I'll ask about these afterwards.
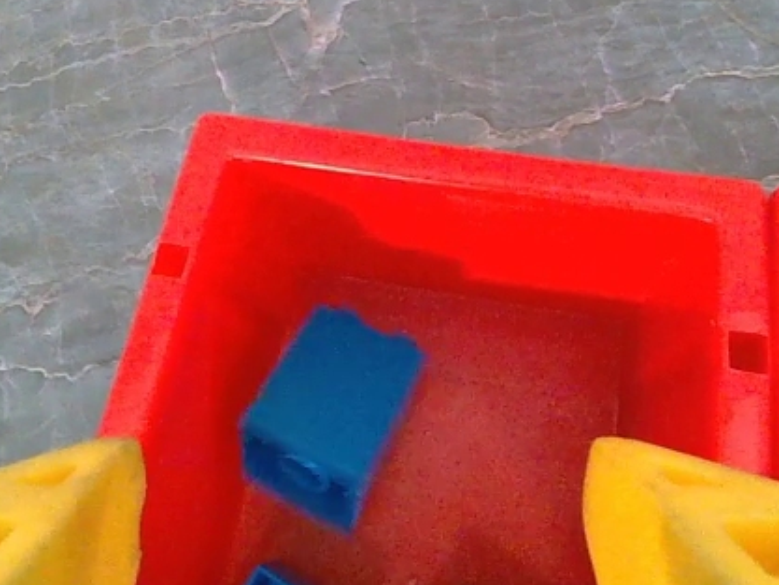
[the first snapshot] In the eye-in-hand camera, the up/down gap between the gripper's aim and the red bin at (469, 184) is 0.9cm up.
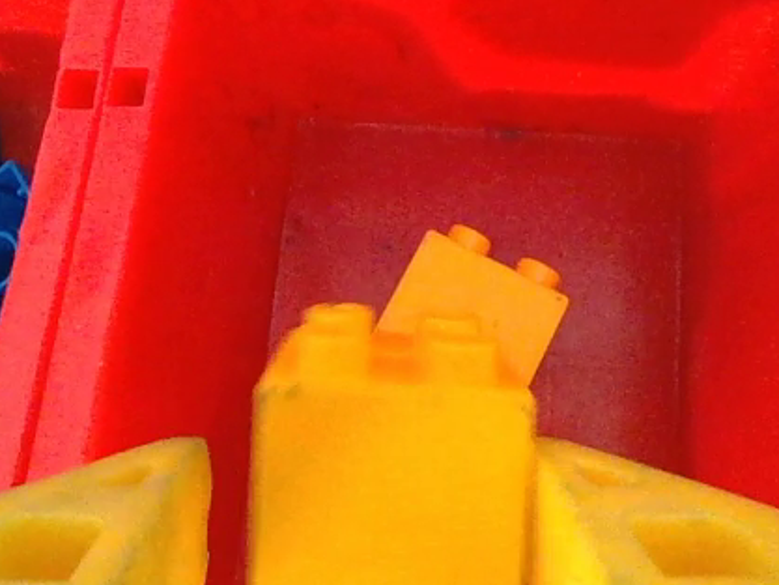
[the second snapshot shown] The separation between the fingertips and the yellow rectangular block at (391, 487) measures 1.3cm.
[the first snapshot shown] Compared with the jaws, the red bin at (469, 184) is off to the right.
